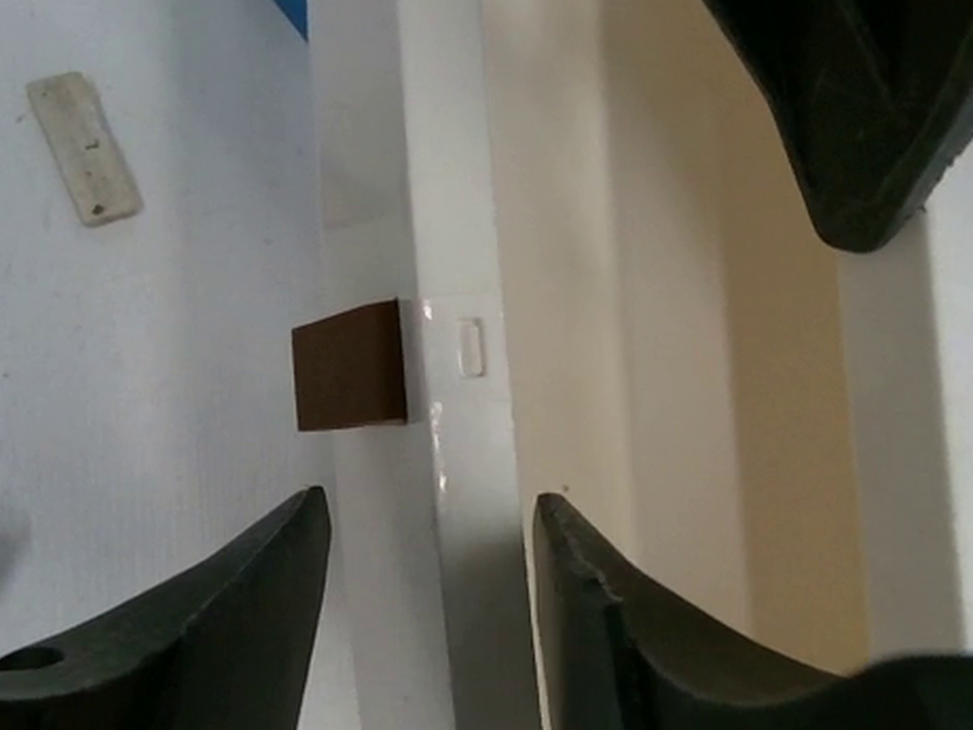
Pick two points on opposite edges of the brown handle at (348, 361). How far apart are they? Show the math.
Actual span ≈ 2.0 cm
Opposite edges: (344, 311), (354, 427)
Span in the image = sqrt((354 - 344)^2 + (427 - 311)^2) = 116 px
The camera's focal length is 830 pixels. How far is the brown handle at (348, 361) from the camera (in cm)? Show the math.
Distance = focal length * actual span / span in the image = 830 * 2.0 / 116 = 14.3 cm
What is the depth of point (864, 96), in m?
0.12
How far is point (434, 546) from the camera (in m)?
0.12
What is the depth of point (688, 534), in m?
0.21
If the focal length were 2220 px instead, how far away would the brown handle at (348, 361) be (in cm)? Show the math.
Distance = focal length * actual span / span in the image = 2220 * 2.0 / 116 = 38.3 cm
